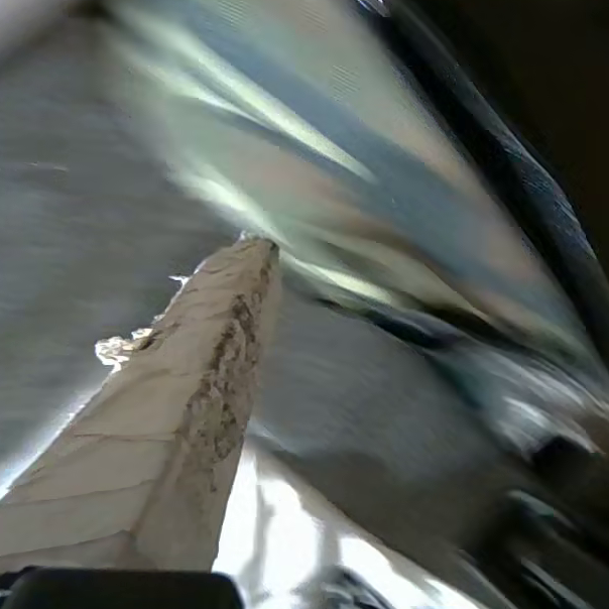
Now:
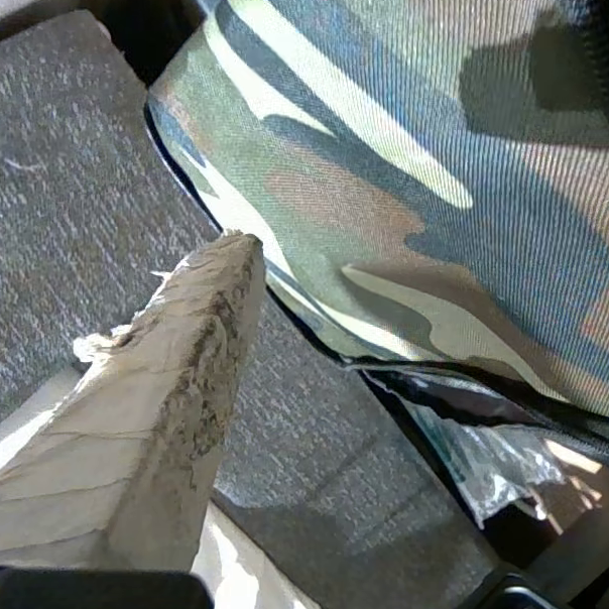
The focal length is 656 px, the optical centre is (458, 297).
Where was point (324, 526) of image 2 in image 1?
[374, 467]
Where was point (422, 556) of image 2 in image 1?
[471, 487]
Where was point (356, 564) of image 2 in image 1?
[408, 498]
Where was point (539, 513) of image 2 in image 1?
[579, 439]
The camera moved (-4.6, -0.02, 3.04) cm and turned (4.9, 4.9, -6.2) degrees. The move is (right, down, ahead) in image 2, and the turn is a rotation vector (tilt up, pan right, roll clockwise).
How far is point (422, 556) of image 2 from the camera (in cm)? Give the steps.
In image 1: (471, 487)
Lens distortion: small
With the camera's turn undone = (471, 487) rotated by (-4.9, -4.9, 6.2) degrees = (390, 547)
Parallax in x = 390 - 422 = -32 px
Pixels from centre = 390 - 458 = -68 px
Depth = (focal length · move right - pixels from centre · move ahead) / parallax = (656 · (-4.6) - (-68) · 3.04) / (-32) = (-3017.6 - (-206.72)) / (-32) = -2810.88 / (-32) = 87.8 cm
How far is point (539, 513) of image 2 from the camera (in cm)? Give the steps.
In image 1: (579, 439)
Lens distortion: small
With the camera's turn undone = (579, 439) rotated by (-4.9, -4.9, 6.2) degrees = (505, 506)
Parallax in x = 505 - 539 = -34 px
Pixels from centre = 505 - 458 = 47 px
Depth = (focal length · move right - pixels from centre · move ahead) / parallax = (656 · (-4.6) - 47 · 3.04) / (-34) = (-3017.6 - 142.88) / (-34) = -3160.48 / (-34) = 93.0 cm
